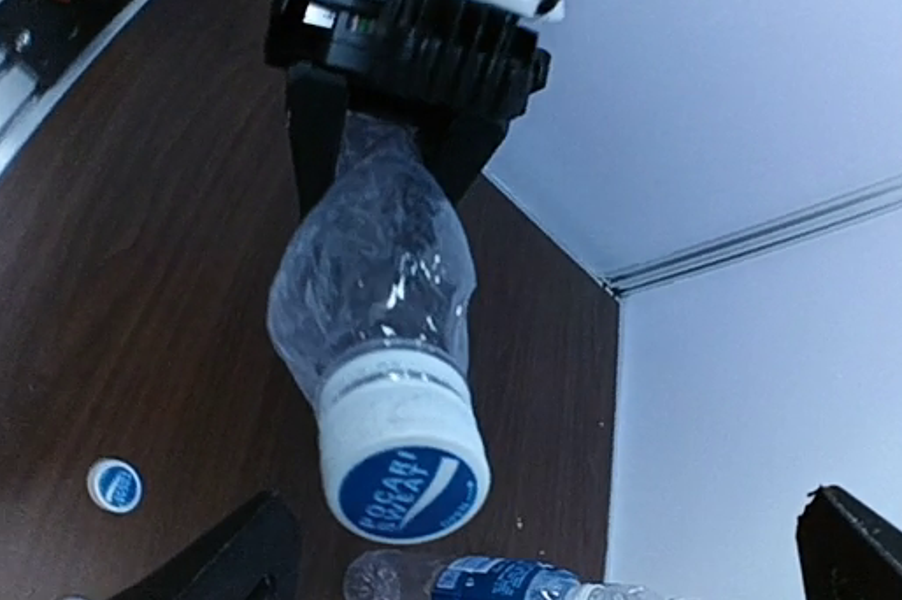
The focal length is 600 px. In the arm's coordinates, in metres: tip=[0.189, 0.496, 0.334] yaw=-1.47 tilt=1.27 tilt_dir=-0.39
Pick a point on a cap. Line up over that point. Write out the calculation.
Cap: at (406, 471)
Going straight down, the gripper lands at: (80, 494)
Offset right in the image ≈ -0.020 m, after correcting for the viewing angle (in raw pixels, the point is right of the landing spot)
Offset up in the image ≈ 0.010 m
Image right, in the arm's axes = (cos(yaw), sin(yaw)) = (cos(-1.47), sin(-1.47)) = (0.101, -0.995)
Image up, in the arm's axes = (-sin(yaw), cos(yaw)) = (0.995, 0.101)
Move = offset right × image right + offset up × image up = -0.020 × (0.101, -0.995) + 0.010 × (0.995, 0.101) = (0.008, 0.021) m
Target = tip + move = (0.189, 0.496) + (0.008, 0.021) = (0.197, 0.517) m
Length of the move = √(0.008² + 0.021²) = 0.022 m
Lined up already (within 0.02 m)? 0.022 ≥ 0.02, so no
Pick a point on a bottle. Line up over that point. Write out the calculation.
Bottle: at (376, 278)
Going straight down, the gripper lands at: (80, 494)
Offset right in the image ≈ -0.016 m, after correcting for the viewing angle (in raw pixels, the point is right of the landing spot)
Offset up in the image ≈ 0.054 m
Image right, in the arm's axes = (cos(yaw), sin(yaw)) = (cos(-1.47), sin(-1.47)) = (0.101, -0.995)
Image up, in the arm's axes = (-sin(yaw), cos(yaw)) = (0.995, 0.101)
Move = offset right × image right + offset up × image up = -0.016 × (0.101, -0.995) + 0.054 × (0.995, 0.101) = (0.052, 0.021) m
Target = tip + move = (0.189, 0.496) + (0.052, 0.021) = (0.241, 0.517) m
Length of the move = √(0.052² + 0.021²) = 0.056 m
Lined up already (within 0.02 m)? 0.056 ≥ 0.02, so no
